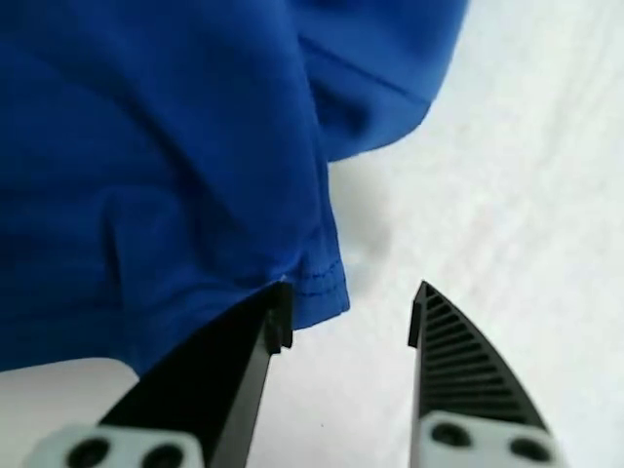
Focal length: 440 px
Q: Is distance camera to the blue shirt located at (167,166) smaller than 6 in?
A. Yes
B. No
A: A.
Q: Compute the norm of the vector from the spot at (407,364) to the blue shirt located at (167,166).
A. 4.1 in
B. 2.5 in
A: A.
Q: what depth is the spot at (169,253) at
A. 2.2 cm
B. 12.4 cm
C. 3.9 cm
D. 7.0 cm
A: B.
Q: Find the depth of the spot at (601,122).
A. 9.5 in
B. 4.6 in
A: B.
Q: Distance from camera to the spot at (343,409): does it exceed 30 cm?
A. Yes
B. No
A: B.
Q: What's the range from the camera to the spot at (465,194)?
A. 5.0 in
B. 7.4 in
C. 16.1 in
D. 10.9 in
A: A.
